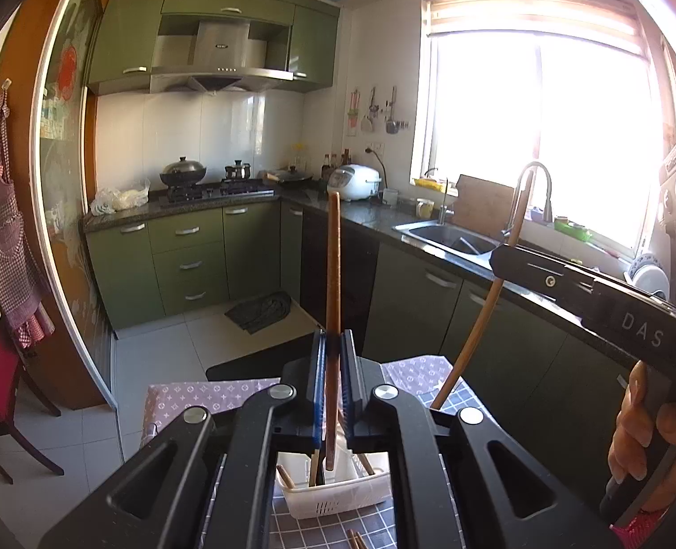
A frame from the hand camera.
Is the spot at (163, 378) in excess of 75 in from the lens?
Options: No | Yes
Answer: No
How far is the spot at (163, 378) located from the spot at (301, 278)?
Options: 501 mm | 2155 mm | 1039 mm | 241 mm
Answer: 1039 mm
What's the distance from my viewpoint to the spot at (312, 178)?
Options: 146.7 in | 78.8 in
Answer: 78.8 in
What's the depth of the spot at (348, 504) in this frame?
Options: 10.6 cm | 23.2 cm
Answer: 23.2 cm
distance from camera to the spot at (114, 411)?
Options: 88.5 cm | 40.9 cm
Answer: 88.5 cm
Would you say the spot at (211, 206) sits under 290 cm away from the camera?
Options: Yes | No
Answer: Yes
